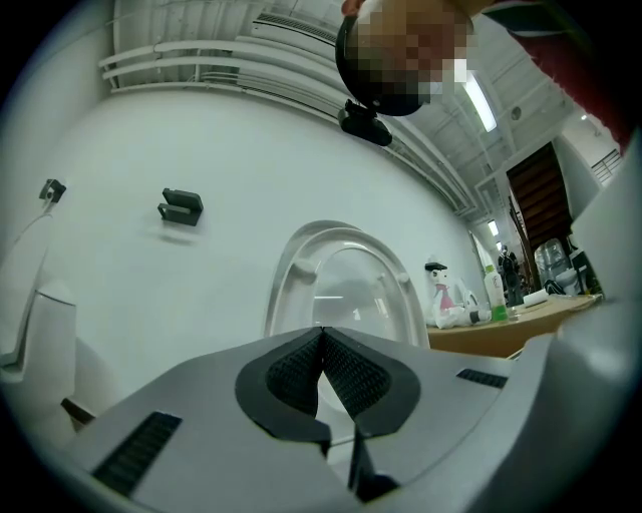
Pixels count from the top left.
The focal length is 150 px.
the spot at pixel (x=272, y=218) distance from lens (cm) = 72
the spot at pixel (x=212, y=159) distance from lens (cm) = 69
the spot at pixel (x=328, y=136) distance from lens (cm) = 134
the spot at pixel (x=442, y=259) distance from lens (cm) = 147
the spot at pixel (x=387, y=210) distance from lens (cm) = 123
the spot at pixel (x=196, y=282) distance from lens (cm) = 48
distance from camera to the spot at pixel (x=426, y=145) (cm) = 152
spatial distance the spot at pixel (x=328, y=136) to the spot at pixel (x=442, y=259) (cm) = 185
